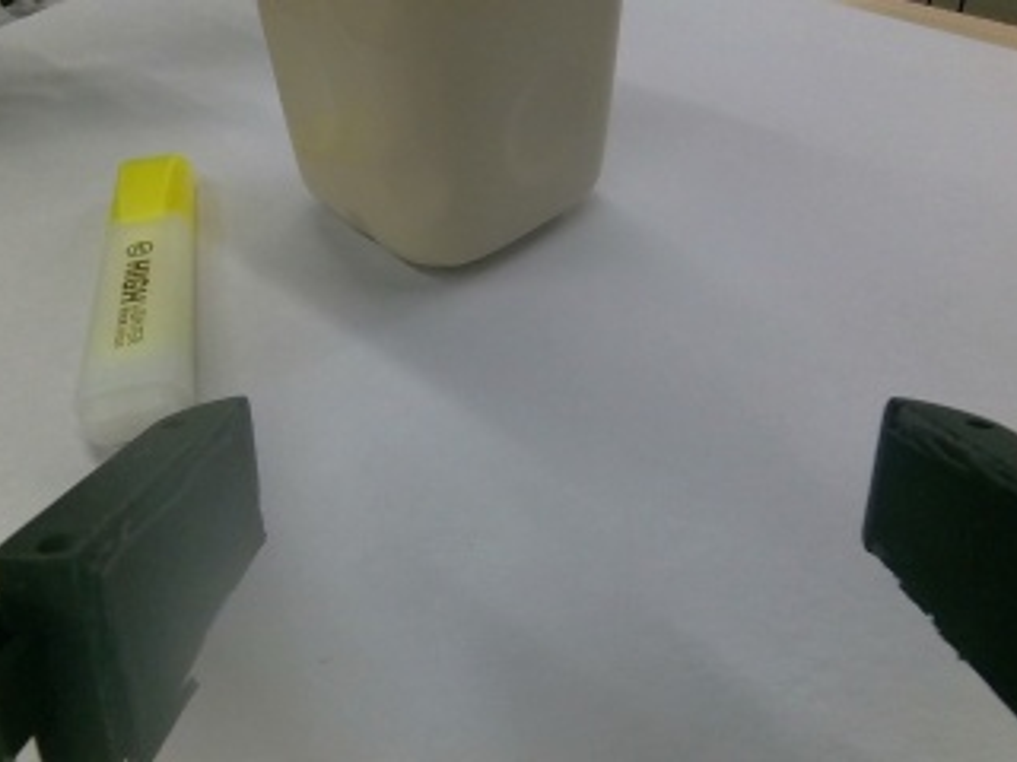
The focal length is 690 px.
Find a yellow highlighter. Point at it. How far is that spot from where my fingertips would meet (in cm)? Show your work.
Where the fingertips would meet: at (551, 433), depth ≈ 11.2 cm
Yellow highlighter: at (135, 382), depth ≈ 15.8 cm
Ahead = object depth − fingertip depth = 15.8 − 11.2 = 4.6 cm
Right of the fingertips ≈ -9.2 cm
Down from the fingertips ≈ -0.8 cm
Total distance = √(ahead² + right² + down²) = √(4.6² + (-9.2)² + (-0.8)²) = 10.3 cm
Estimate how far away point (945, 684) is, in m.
0.124
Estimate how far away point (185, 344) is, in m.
0.172
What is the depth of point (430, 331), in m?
0.189
